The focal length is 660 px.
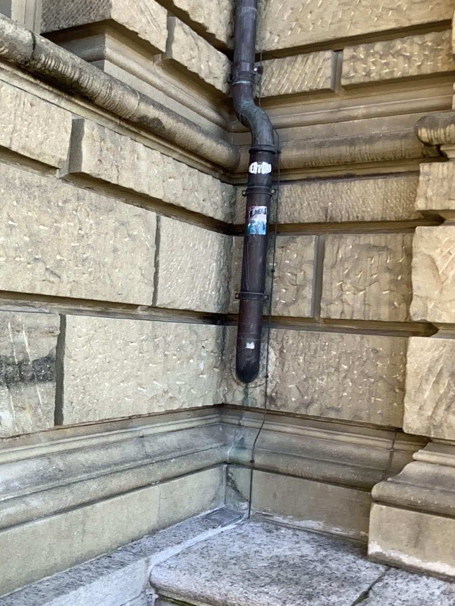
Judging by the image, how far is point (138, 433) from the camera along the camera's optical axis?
122 inches

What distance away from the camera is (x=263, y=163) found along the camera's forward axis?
12.1ft

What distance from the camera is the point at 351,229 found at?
341 cm

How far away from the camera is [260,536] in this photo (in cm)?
307

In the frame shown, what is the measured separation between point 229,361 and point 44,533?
1530 millimetres

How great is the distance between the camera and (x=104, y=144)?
2777 millimetres

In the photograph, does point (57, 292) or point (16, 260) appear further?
point (57, 292)

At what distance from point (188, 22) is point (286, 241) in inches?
48.8

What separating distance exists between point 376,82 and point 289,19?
68 centimetres

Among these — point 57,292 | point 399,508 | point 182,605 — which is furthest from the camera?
point 399,508

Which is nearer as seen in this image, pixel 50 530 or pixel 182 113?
pixel 50 530

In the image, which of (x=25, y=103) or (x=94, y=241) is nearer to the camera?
(x=25, y=103)

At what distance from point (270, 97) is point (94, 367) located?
6.33 ft

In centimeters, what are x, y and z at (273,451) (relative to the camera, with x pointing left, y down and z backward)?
(-24, 78, -349)

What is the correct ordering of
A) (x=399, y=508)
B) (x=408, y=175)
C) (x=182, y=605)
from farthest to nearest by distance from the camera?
(x=408, y=175) > (x=399, y=508) > (x=182, y=605)

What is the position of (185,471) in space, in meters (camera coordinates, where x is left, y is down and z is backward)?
(0.21, 0.83, -3.26)

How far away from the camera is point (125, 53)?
311cm

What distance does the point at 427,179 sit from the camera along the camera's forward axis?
10.1 feet

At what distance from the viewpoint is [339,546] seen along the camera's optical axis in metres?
3.05

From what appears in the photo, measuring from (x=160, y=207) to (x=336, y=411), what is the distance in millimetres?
1358

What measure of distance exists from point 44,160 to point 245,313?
1483 mm

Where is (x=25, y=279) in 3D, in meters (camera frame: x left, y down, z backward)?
(0.73, -0.08, -2.41)

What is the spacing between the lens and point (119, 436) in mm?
2986
